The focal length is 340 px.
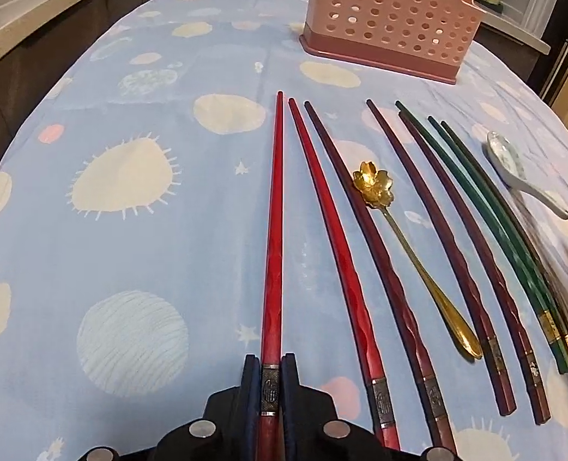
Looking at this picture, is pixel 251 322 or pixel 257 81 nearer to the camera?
pixel 251 322

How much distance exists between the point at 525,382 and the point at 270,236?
0.152 meters

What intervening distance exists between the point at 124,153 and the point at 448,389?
0.701 feet

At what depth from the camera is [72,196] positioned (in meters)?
0.160

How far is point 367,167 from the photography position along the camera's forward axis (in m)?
0.184

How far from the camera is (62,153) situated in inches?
7.15

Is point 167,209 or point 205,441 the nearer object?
point 205,441

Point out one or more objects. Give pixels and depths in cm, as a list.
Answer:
- bench [51,261]: 13.4 cm
- dark maroon chopstick [384,258]: 15.6 cm
- bright red chopstick [276,250]: 15.4 cm
- flower-shaped bowl [411,250]: 16.5 cm

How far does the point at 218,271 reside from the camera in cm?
14.3

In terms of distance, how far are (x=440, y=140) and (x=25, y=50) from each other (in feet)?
1.856

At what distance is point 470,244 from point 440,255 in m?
0.026

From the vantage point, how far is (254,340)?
12.6 cm

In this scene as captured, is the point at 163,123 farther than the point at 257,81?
No

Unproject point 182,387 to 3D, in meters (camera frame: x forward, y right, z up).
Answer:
(0.110, -0.038, -0.058)

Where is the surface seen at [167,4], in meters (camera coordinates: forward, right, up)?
(0.413, -0.172, 0.361)

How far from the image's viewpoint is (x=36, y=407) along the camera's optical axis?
9.3cm

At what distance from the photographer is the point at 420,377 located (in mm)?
122

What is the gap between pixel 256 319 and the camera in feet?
0.432
